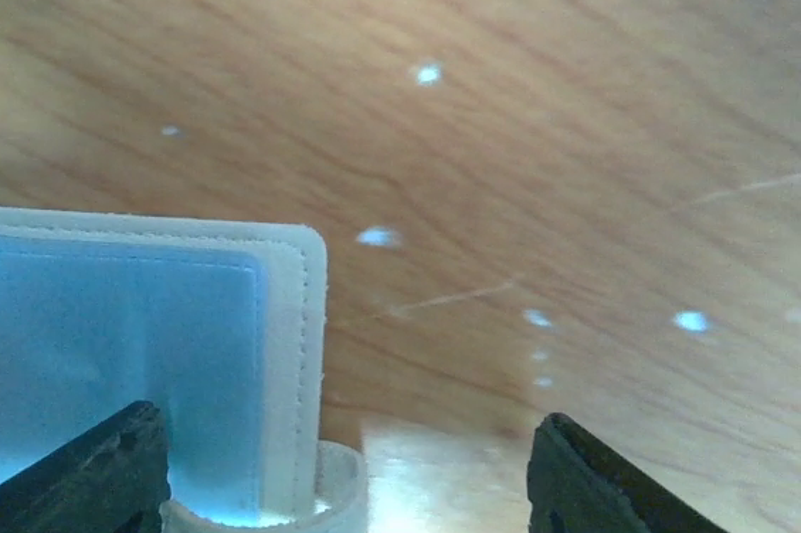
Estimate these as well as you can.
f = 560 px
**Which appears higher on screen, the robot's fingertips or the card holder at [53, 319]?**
The card holder at [53, 319].

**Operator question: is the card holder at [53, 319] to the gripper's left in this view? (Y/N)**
Y.

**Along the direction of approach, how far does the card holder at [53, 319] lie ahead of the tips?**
0.7 cm.

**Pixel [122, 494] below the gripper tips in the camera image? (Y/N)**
Y.

